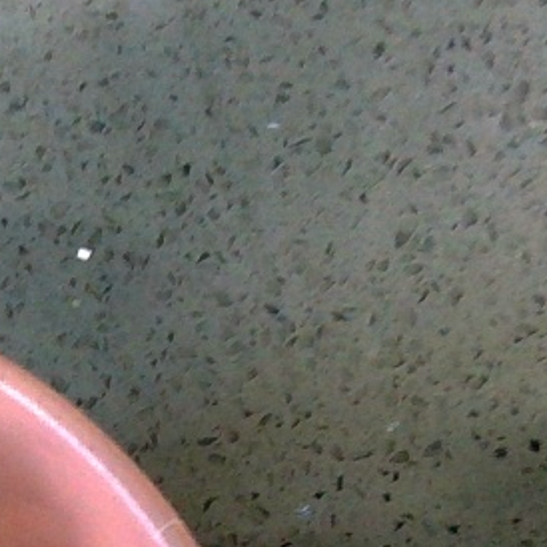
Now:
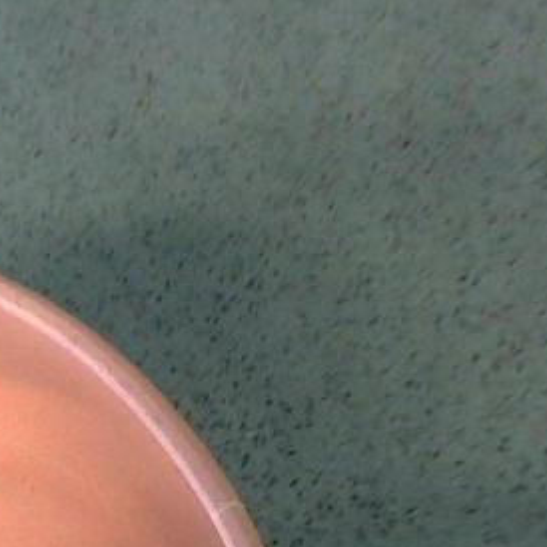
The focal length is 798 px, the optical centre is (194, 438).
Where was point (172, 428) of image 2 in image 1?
moved
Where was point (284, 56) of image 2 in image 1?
out of view
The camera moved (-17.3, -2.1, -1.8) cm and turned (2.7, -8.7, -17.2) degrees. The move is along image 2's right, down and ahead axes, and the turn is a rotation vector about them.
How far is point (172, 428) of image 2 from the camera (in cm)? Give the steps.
Same point in image 1: it moved, so can't triangulate
Depth by eye ≈ 8.3 cm
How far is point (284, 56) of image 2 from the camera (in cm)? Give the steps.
Same point in image 1: out of view, so can't triangulate
Depth by eye ≈ 25.4 cm
